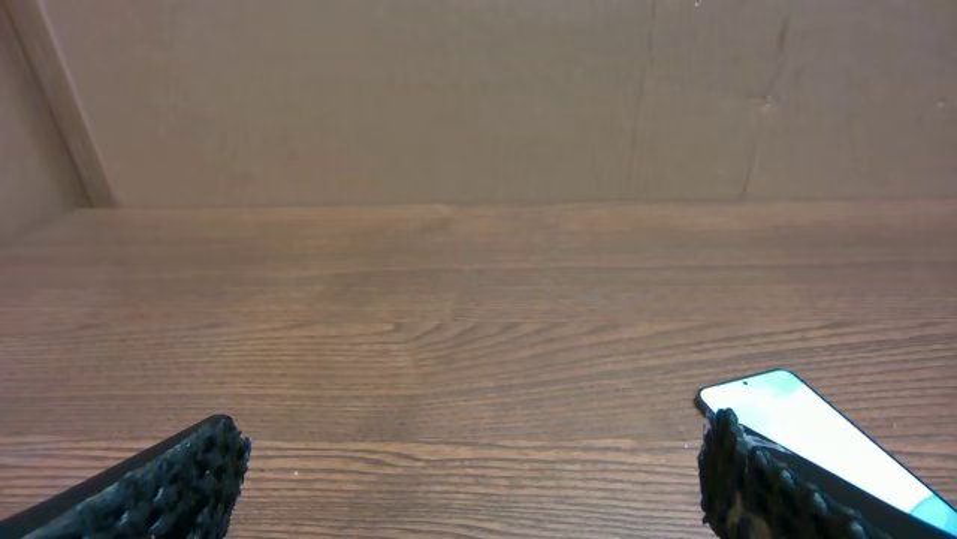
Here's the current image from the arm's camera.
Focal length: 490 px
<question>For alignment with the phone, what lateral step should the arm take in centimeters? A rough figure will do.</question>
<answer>19 right</answer>
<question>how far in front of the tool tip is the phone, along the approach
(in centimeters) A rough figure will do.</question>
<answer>17</answer>
